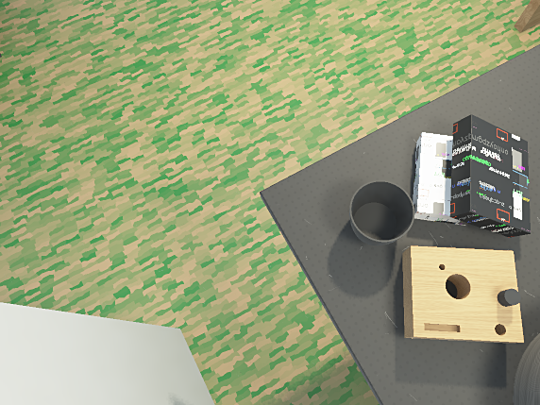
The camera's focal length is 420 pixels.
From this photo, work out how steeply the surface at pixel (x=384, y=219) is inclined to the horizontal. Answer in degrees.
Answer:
0
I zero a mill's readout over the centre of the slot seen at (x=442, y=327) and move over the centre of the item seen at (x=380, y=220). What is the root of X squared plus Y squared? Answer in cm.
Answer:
16.3
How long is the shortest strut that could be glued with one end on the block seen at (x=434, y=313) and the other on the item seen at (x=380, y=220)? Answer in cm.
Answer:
1.6
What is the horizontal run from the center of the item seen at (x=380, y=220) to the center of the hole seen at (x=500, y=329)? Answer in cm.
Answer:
20.5
